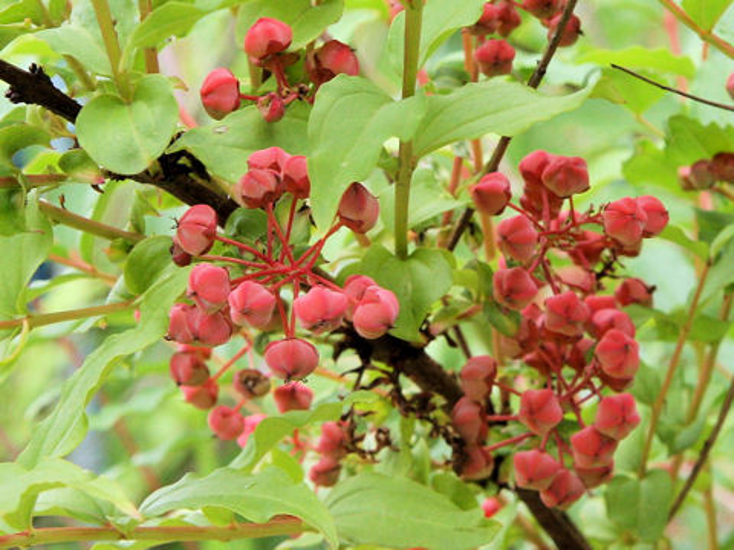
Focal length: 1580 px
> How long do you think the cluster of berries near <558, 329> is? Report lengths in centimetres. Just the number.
5.6
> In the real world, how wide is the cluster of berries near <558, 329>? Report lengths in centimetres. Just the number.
2.7
